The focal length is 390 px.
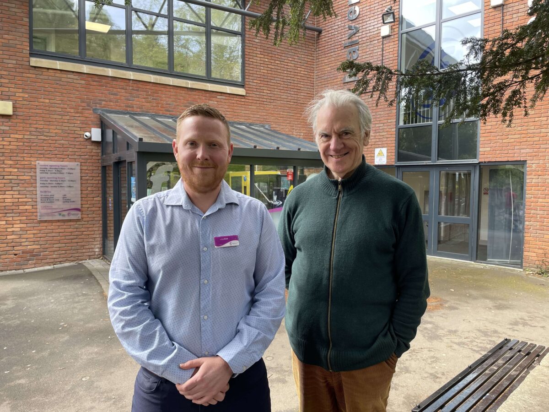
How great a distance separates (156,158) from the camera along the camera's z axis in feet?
21.6

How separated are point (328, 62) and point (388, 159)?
3.60 metres

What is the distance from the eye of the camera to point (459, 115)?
3.32 meters

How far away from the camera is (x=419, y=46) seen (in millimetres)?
9352

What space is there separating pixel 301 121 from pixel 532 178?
6.22m

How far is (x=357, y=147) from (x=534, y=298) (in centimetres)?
585

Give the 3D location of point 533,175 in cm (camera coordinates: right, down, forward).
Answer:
(517, -61, 772)

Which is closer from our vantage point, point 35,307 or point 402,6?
point 35,307

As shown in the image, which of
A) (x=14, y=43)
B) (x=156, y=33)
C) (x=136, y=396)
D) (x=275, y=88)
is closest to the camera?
(x=136, y=396)

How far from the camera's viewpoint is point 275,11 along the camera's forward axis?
13.8ft

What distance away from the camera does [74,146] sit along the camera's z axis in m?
8.02

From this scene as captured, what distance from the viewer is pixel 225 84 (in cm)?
1002

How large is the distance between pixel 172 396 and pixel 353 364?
76 centimetres

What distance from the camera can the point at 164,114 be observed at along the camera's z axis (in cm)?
913

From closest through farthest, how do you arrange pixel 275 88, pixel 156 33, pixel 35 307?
pixel 35 307 < pixel 156 33 < pixel 275 88

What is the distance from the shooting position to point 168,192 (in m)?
1.65

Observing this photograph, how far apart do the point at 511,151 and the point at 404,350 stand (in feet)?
25.3

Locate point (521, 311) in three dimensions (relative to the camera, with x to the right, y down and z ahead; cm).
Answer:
(345, 147, 539)

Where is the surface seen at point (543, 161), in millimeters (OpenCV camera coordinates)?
(5269, -865, 7582)

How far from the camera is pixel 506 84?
3184mm

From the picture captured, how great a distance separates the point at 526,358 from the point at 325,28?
1029 centimetres

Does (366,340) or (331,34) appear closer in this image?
(366,340)
